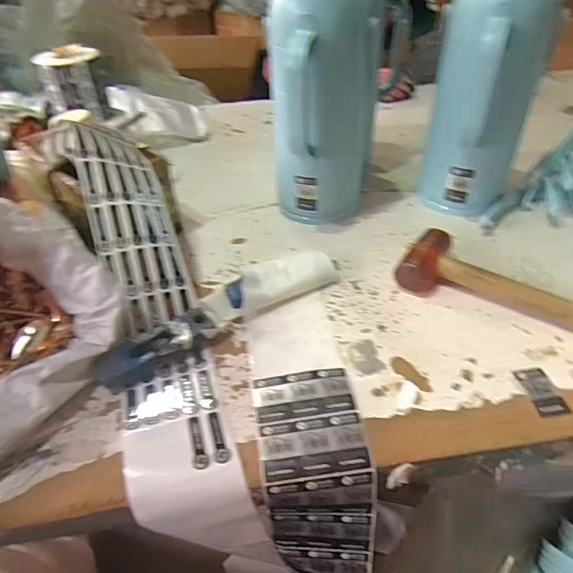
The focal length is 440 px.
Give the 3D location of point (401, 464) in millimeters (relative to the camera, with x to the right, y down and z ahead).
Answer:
(106, 163, 406)

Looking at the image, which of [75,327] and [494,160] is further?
[494,160]

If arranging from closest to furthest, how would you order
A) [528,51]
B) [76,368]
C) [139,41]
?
[76,368] → [528,51] → [139,41]

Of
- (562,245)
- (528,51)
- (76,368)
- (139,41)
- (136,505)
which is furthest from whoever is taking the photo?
(139,41)

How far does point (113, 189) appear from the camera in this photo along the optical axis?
544mm

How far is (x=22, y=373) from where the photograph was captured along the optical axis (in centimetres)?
42.9

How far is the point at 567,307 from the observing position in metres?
0.493

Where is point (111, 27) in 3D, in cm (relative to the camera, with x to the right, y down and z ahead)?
(-51.6, -76.5, 131.8)

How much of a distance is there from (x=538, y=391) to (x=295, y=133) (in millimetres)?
405

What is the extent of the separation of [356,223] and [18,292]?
47.0 cm

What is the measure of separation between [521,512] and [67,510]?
1.798 feet

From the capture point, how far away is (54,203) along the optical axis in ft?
2.045

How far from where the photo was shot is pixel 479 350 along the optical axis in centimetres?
48.5

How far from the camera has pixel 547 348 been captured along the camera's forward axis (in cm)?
48.6

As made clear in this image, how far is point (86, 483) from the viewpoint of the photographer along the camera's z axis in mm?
388

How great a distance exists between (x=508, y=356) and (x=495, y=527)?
24.3 cm

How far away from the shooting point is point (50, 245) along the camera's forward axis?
46.0 cm

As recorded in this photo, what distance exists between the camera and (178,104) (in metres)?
1.079

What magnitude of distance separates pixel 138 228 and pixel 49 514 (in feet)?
1.036

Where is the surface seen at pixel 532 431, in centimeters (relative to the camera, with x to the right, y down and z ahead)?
(23.3, 13.7, 42.0)

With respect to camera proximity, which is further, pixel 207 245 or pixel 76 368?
pixel 207 245

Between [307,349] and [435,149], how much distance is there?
36.9 cm

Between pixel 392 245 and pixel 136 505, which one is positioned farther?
pixel 392 245
